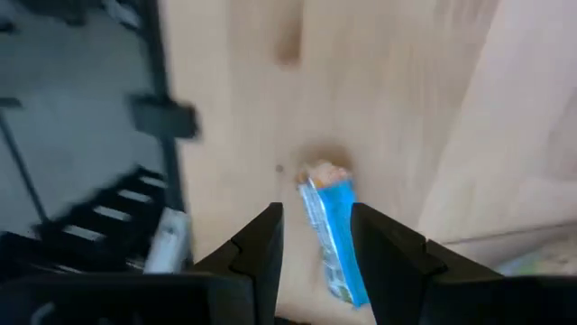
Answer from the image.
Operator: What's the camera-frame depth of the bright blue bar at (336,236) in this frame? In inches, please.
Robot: 7.7
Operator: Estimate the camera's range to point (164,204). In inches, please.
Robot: 10.2
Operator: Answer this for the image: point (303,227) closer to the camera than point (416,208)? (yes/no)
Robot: No
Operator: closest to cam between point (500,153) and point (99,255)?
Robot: point (500,153)
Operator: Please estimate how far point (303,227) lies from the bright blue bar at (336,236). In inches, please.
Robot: 1.4
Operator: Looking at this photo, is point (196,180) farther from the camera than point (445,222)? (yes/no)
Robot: Yes
